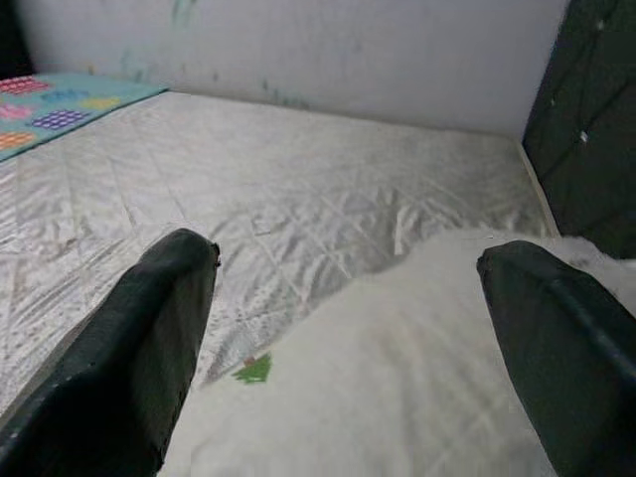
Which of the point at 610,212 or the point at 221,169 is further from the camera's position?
the point at 221,169

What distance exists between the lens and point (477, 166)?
1039 millimetres

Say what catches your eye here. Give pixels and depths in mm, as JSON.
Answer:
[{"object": "pillow", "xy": [398, 398], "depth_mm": 308}]

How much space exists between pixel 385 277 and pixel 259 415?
0.687ft

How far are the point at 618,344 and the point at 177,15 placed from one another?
5.165 ft

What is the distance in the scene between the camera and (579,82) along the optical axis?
84.7 centimetres

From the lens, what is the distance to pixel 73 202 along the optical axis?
2.689ft

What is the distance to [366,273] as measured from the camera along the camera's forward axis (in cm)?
68.6

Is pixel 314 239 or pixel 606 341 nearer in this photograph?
pixel 606 341

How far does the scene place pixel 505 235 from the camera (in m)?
0.56

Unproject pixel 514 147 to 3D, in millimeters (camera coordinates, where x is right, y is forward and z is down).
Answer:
(552, 1138, -244)

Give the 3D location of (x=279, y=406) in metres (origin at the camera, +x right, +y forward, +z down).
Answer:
(-0.031, 0.321, 0.138)

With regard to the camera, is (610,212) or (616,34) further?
(616,34)

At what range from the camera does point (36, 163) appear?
958mm

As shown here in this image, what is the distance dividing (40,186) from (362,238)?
2.301ft

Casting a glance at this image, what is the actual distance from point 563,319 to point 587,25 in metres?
1.06

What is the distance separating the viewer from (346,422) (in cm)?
29.7

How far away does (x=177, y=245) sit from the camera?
0.274 feet
